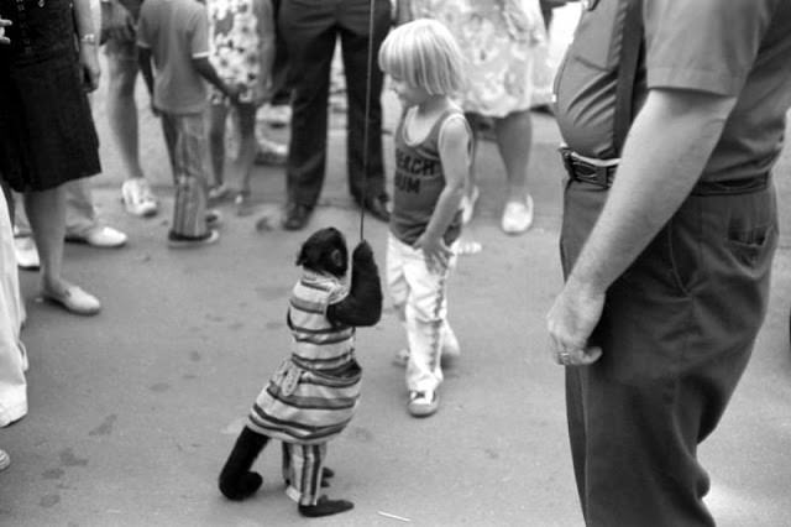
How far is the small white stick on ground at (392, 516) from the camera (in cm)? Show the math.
Edges: (377, 512), (411, 522)
Physical size ≈ 10.8 cm
Size in the image = √((411 - 377)² + (522 - 512)²) = 35 px
Focal length ≈ 1050 px
Distance from the camera = focal length × physical size / size in the image = 1050 × 10.8 / 35 = 324.0 cm
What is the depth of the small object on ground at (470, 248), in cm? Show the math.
Edges: (455, 247), (482, 247)
Physical size ≈ 13.2 cm
Size in the image = 482 - 455 = 27 px
Distance from the camera = focal length × physical size / size in the image = 1050 × 13.2 / 27 = 513.3 cm
